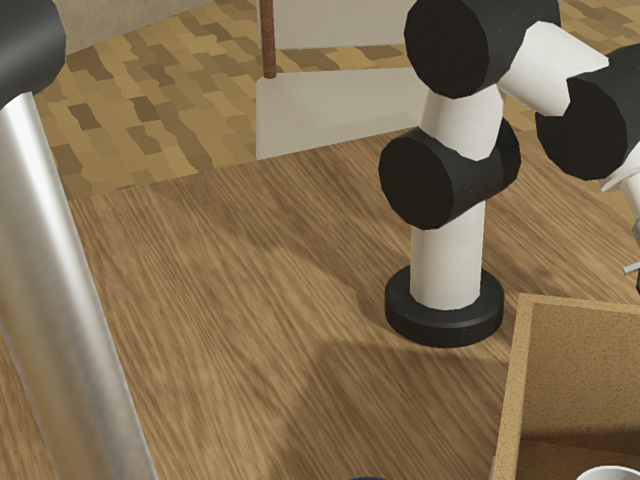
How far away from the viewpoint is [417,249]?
3.964ft

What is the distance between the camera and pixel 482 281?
1.275m

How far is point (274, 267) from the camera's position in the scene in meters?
1.374

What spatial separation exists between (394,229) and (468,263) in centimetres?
25.2

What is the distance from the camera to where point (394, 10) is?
2.269 meters

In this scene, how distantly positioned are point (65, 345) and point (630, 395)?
2.149ft

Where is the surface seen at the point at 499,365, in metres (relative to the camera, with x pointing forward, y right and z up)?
(1.198, 0.196, -0.137)

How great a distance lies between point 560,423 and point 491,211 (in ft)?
1.510

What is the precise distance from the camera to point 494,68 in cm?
102.0

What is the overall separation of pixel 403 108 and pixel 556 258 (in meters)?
0.865

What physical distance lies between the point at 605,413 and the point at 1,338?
676 mm

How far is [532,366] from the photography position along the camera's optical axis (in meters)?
1.043

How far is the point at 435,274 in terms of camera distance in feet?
3.961

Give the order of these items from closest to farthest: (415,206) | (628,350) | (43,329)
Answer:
(43,329)
(628,350)
(415,206)

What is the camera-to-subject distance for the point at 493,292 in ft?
4.118

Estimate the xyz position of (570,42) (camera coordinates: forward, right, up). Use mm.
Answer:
(1048, 239, 189)

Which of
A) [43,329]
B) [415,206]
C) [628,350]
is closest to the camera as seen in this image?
[43,329]

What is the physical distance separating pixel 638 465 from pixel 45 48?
2.530 ft

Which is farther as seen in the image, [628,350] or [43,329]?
[628,350]

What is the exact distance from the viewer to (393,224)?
4.773ft

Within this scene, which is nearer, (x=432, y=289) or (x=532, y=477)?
(x=532, y=477)

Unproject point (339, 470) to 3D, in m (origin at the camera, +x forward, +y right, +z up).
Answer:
(1.067, 0.019, -0.224)

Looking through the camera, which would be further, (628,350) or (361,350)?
(361,350)
